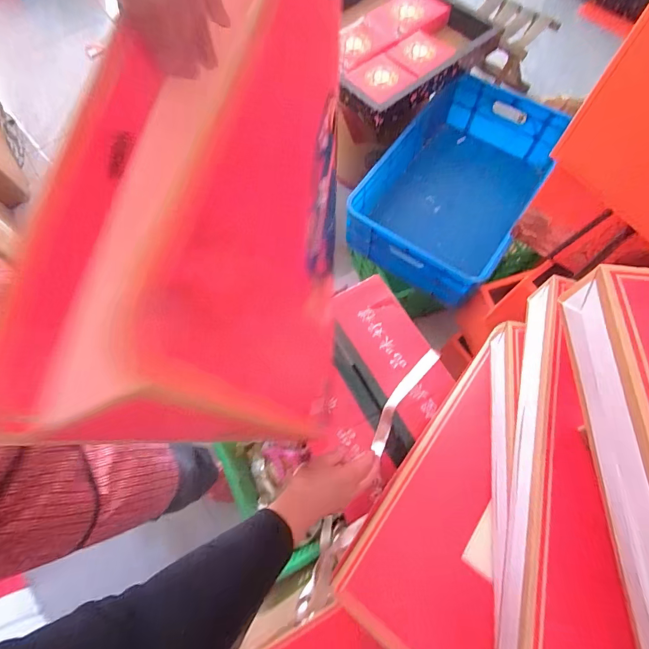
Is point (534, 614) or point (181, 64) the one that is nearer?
point (181, 64)

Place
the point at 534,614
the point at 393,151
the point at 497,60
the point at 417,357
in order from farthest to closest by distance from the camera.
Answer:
1. the point at 497,60
2. the point at 393,151
3. the point at 417,357
4. the point at 534,614

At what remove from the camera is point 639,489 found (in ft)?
1.094

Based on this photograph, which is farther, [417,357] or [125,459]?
[417,357]

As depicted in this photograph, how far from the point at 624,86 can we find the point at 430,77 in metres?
0.606

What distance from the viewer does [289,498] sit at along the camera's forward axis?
41.8cm

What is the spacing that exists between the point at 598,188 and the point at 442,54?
2.177ft

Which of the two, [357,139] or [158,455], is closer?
[158,455]

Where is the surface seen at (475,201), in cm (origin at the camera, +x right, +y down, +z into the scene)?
(42.6, -34.6, 103.4)

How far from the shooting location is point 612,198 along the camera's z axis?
1.519ft

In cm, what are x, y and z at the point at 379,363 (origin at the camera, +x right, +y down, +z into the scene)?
(9.7, 6.8, 65.2)

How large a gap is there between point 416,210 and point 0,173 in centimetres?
125.9

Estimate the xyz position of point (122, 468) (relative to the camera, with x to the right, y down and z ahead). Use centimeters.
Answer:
(-26.4, 18.9, 48.5)

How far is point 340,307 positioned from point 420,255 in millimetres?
229

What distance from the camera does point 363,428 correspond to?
616mm

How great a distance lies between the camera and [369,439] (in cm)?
60.7

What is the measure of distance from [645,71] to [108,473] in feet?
2.400

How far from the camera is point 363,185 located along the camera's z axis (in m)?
0.825

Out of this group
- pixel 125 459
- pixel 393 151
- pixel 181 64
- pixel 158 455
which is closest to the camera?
pixel 181 64

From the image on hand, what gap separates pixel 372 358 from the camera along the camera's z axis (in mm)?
656

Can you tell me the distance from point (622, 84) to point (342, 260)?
93.1cm

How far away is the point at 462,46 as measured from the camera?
0.913 meters

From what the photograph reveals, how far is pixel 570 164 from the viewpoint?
46.4cm
